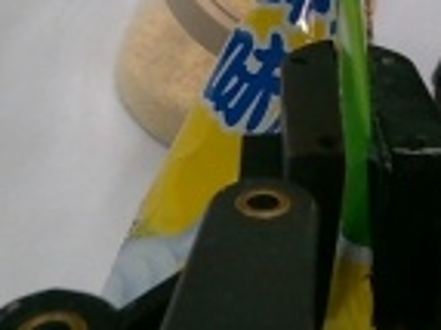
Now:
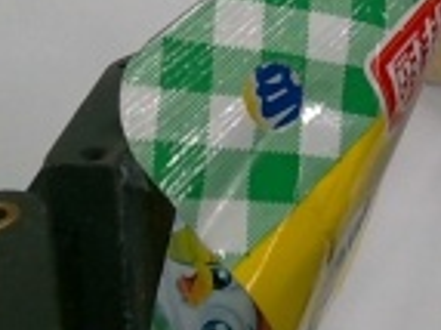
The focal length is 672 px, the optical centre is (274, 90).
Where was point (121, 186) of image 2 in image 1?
on the gripper
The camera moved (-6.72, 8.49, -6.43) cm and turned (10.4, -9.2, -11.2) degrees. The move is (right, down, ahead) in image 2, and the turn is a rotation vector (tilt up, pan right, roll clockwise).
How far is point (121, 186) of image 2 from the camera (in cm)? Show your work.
In image 1: it moves with the camera, so can't triangulate
Estimated depth: about 7.5 cm
